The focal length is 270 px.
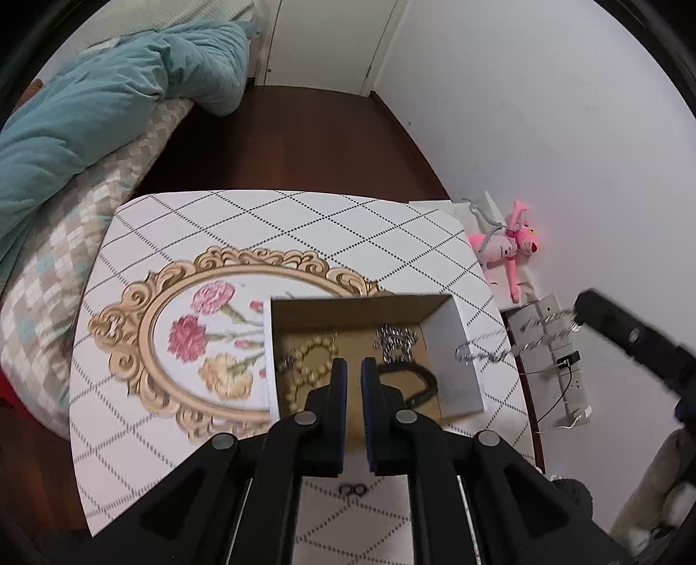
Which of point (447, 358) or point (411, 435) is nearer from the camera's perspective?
point (411, 435)

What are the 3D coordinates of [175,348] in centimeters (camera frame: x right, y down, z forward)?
(-17.2, 5.2, 21.9)

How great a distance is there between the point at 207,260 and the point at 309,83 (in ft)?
6.901

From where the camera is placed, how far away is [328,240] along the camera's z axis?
33.4 centimetres

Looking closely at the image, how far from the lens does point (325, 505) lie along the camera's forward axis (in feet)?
0.619

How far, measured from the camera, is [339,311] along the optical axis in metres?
0.239

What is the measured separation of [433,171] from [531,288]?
81.1 centimetres

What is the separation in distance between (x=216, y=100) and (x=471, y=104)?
40.18 inches

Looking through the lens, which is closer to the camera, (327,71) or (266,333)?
(266,333)

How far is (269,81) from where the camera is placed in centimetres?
150.2

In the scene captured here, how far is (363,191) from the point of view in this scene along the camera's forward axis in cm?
111.4

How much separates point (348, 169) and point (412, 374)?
1.123 meters

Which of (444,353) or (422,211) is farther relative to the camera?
(422,211)

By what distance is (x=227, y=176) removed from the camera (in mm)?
944

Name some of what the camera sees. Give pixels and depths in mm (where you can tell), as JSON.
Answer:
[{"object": "white patterned table", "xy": [304, 225], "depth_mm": 334}, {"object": "teal duvet", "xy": [108, 117]}, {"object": "power strip", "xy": [573, 387]}, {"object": "open cardboard box", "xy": [461, 347], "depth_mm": 238}, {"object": "black bracelet", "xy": [422, 373]}, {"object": "silver chain necklace", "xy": [495, 356]}]

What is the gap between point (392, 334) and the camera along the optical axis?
0.947 feet

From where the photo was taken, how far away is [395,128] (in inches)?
59.39

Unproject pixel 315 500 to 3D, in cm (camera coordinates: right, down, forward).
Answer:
(-3.2, 18.7, 18.9)
